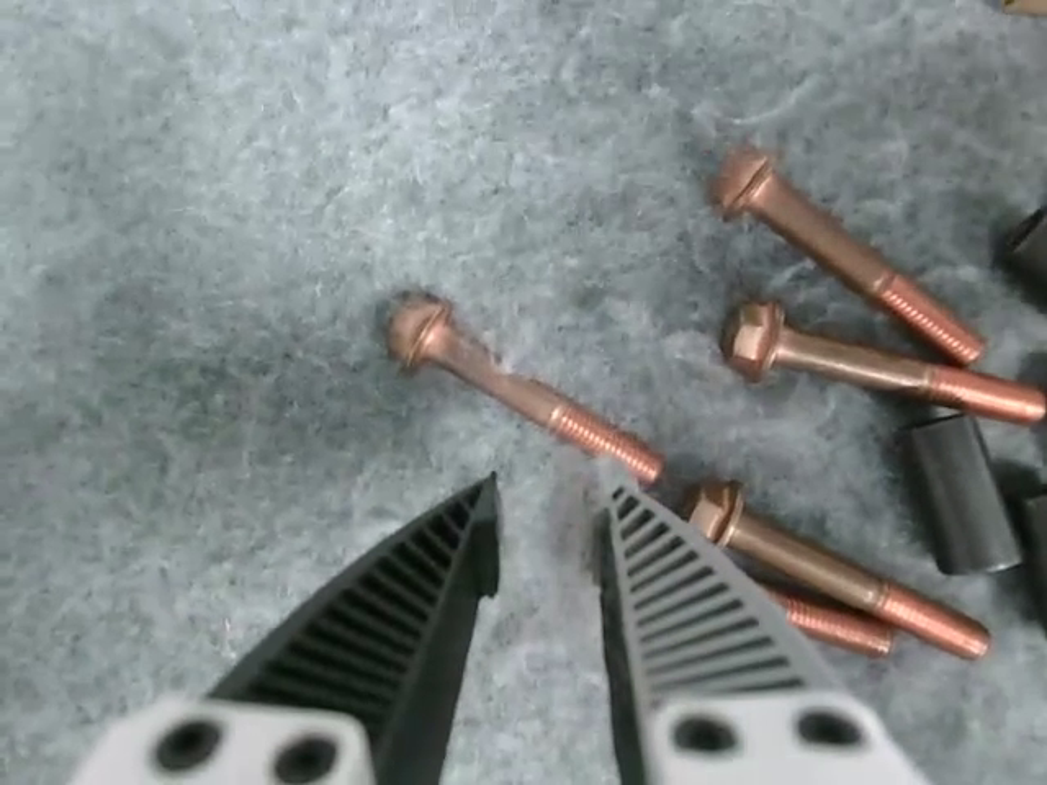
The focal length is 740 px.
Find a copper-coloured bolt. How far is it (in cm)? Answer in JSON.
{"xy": [761, 342], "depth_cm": 17.0}
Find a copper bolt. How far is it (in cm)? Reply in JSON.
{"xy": [746, 187], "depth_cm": 17.4}
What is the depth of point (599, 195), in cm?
18.9
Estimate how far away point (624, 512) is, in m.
0.120
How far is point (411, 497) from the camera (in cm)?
18.6
